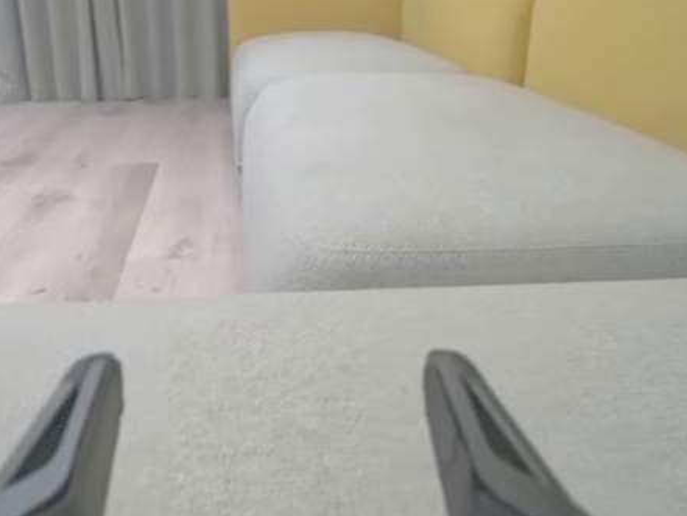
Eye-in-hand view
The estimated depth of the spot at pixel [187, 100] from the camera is 3.7 m.
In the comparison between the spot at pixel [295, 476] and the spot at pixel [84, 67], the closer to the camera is the spot at pixel [295, 476].
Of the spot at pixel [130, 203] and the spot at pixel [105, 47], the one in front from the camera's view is the spot at pixel [130, 203].
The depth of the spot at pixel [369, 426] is 0.3 m.
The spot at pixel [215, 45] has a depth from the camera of 3.7 m.
